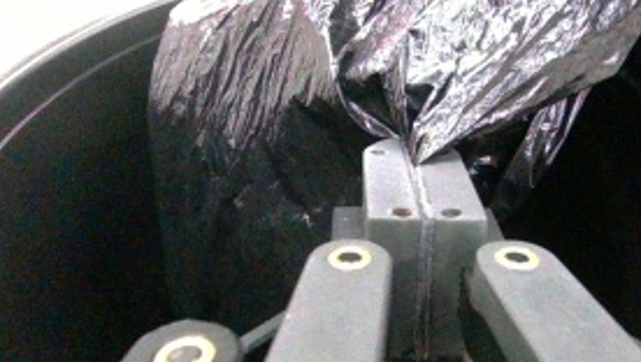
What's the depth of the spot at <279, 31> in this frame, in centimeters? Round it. About 15cm.
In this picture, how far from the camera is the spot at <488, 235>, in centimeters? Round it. About 9cm.
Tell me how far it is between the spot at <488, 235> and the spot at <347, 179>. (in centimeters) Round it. About 5cm.
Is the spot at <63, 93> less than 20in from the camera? Yes.
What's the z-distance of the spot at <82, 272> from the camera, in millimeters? About 202mm.
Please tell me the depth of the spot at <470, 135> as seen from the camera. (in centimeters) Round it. About 11cm.
